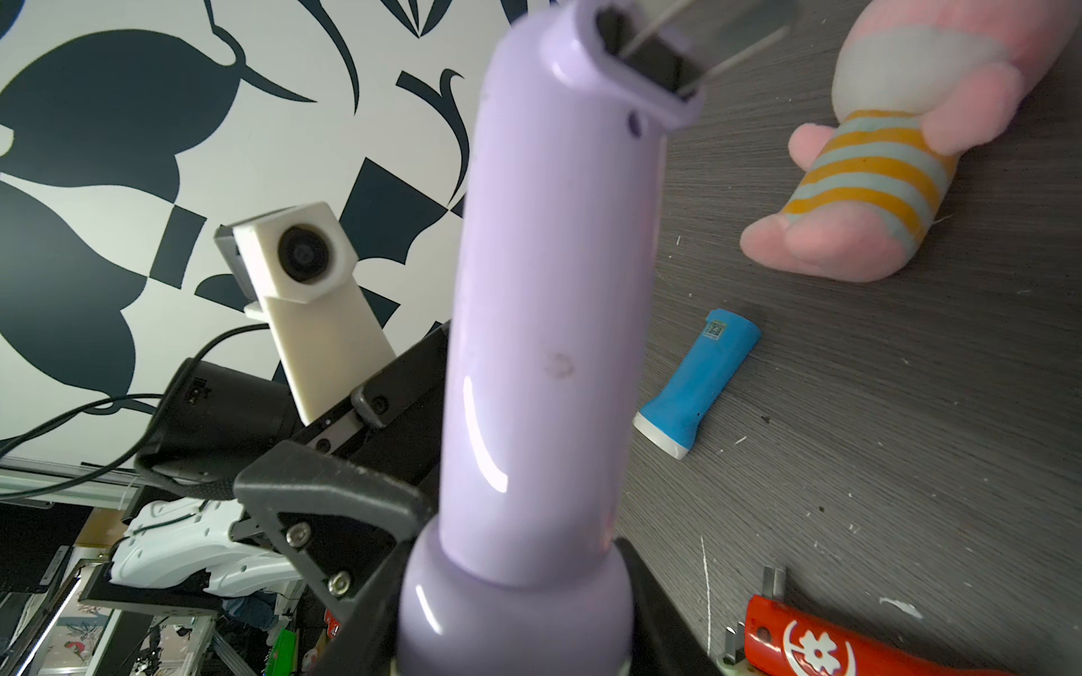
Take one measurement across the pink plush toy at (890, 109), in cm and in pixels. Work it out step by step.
True span ≈ 9.1 cm
Edges: (835, 70), (957, 158)
Span in the image = √((957 - 835)² + (158 - 70)²) = 150 px
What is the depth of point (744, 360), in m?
0.31
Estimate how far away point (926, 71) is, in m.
0.20
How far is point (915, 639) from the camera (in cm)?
19.3
